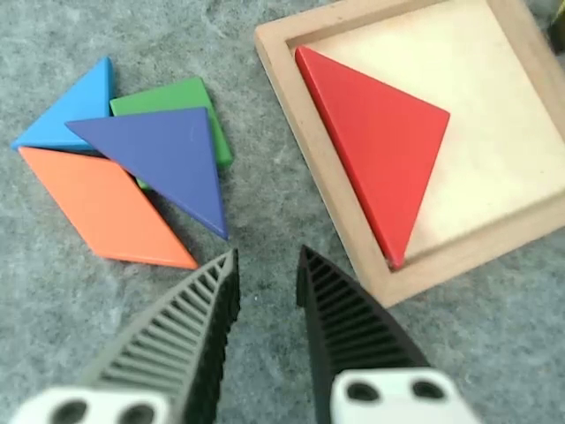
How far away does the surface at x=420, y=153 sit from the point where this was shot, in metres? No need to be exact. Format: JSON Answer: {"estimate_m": 0.15}
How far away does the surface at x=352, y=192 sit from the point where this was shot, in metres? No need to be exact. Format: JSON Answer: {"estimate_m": 0.15}
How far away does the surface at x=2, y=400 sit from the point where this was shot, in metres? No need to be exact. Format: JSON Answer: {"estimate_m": 0.13}
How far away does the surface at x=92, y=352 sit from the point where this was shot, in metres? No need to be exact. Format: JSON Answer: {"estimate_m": 0.13}
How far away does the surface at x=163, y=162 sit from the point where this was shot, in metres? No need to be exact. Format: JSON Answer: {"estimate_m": 0.13}
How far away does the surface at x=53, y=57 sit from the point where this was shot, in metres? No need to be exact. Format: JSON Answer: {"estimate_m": 0.15}
